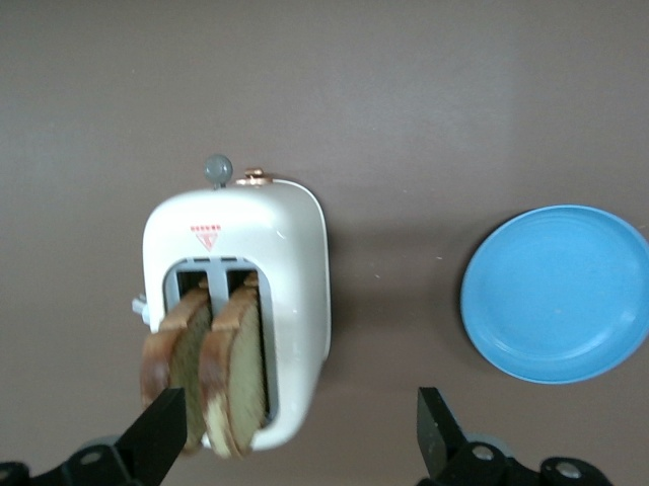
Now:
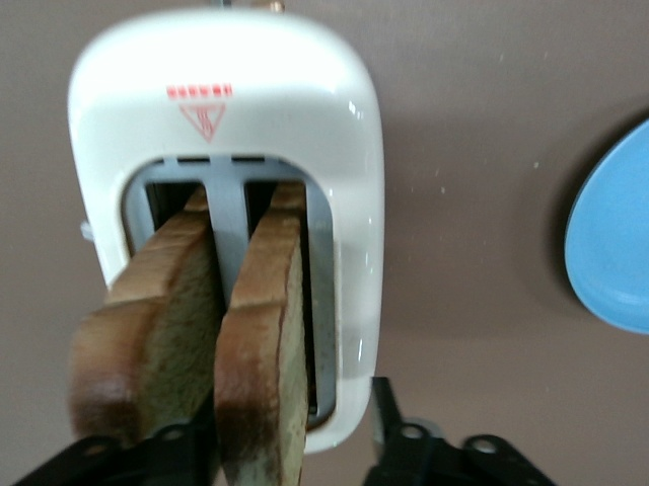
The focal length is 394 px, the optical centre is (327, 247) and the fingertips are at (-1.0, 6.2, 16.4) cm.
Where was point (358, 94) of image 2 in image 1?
[282, 227]
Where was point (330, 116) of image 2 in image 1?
[267, 238]
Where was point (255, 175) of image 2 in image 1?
[232, 267]
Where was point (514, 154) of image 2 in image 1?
[423, 251]
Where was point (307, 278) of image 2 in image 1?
[261, 324]
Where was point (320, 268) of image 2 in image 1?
[267, 318]
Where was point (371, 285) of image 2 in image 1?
[297, 328]
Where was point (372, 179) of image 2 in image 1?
[293, 269]
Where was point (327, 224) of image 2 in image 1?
[268, 292]
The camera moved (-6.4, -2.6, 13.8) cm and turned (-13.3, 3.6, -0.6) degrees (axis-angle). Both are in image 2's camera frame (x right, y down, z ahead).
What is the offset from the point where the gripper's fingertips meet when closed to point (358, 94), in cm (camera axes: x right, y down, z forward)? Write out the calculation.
In image 1: (282, 227)
Lens distortion: small
With the camera's turn undone = (282, 227) rotated by (13.3, -3.6, 0.6) degrees = (255, 131)
Shift in x = 255 - 358 = -103 px
Pixels from centre = 255 - 327 = -72 px
Depth = (focal length * move right - pixels from centre * move ahead) / shift = (394 * (-6.4) - (-72) * 13.8) / (-103) = (-2521.6 - (-993.6)) / (-103) = -1528 / (-103) = 14.8 cm
Right of the camera = (x - centre x) * depth / focal length = (358 - 327) * 14.8 / 394 = 1.2 cm
Down from the camera = (y - centre y) * depth / focal length = (94 - 247) * 14.8 / 394 = -5.7 cm
From the fingertips = (right, down, depth) - fingertips = (1.2, -5.7, 14.8) - (-1.0, 6.2, 16.4) = (2.2, -11.9, -1.6) cm
If I closed now, would that point be between the fingertips? no
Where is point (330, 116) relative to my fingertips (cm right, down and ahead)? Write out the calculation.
In image 1: (267, 238)
Lens distortion: small
With the camera's turn undone = (267, 238) rotated by (13.3, -3.6, 0.6) degrees = (239, 143)
Shift in x = 239 - 330 = -91 px
Pixels from centre = 239 - 327 = -88 px
Depth = (focal length * move right - pixels from centre * move ahead) / shift = (394 * (-6.4) - (-88) * 13.8) / (-91) = (-2521.6 - (-1214.4)) / (-91) = -1307.2 / (-91) = 14.4 cm
Right of the camera = (x - centre x) * depth / focal length = (330 - 327) * 14.4 / 394 = 0.1 cm
Down from the camera = (y - centre y) * depth / focal length = (116 - 247) * 14.4 / 394 = -4.8 cm
From the fingertips = (right, down, depth) - fingertips = (0.1, -4.8, 14.4) - (-1.0, 6.2, 16.4) = (1.1, -11.0, -2.0) cm
If I closed now, would that point be between the fingertips? no
